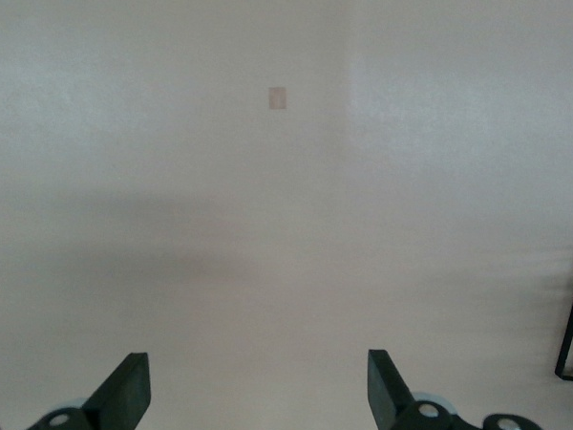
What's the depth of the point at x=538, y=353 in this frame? 57.4 centimetres
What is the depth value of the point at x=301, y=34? 49.9 centimetres
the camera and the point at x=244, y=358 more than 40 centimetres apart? Yep
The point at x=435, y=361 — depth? 57.8 centimetres
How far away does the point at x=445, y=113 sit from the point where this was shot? 51.4 centimetres
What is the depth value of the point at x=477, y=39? 49.8 centimetres
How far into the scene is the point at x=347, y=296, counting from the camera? 56.1 centimetres
